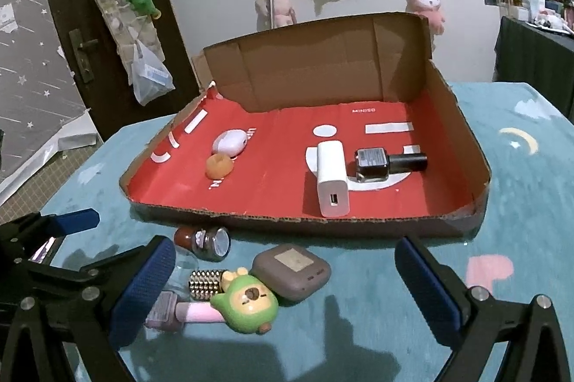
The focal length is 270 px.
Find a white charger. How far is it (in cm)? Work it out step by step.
Location: (330, 178)
Edge pixels: (317, 180), (347, 177)
Size in the image = √((347 - 317)² + (180 - 177)²) = 30 px
Physical size ≈ 2.5 cm
Distance = focal length · physical size / size in the image = 270 · 2.5 / 30 = 22.5 cm
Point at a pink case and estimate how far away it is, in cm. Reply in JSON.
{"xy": [232, 141], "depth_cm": 35.6}
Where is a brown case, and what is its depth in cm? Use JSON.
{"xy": [291, 269], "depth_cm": 17.5}
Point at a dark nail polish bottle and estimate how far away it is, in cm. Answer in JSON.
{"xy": [388, 164], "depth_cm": 25.1}
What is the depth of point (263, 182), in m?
0.300
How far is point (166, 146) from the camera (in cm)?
34.5
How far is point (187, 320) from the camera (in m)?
0.173
